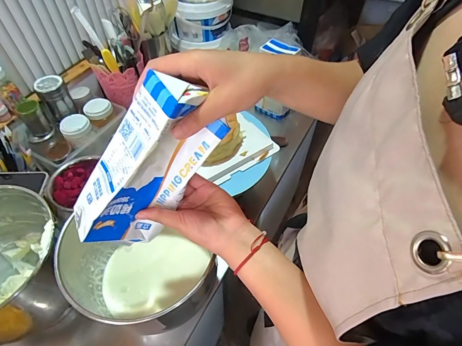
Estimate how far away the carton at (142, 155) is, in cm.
33.2
